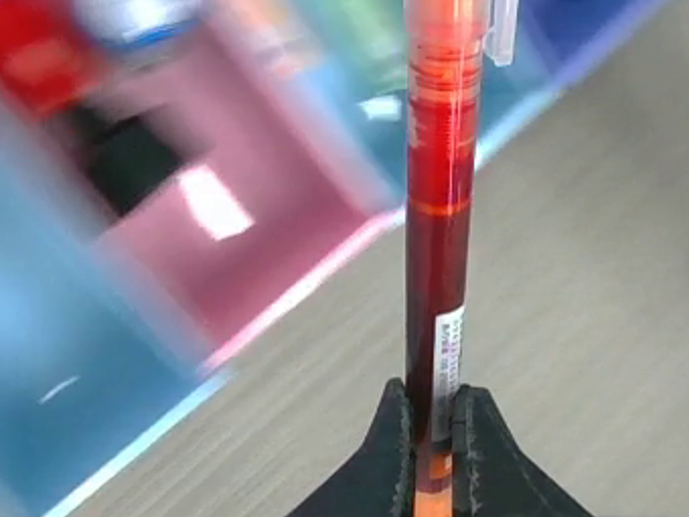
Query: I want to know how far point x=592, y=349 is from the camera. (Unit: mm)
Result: Estimated at 380 mm.
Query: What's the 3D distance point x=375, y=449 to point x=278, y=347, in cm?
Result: Approximately 22.8 cm.
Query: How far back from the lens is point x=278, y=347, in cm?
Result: I'd estimate 33.3 cm.
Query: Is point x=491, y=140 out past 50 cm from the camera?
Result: No
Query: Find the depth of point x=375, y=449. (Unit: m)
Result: 0.108 m, roughly.
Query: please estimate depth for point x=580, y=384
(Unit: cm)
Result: The depth is 37.9 cm.
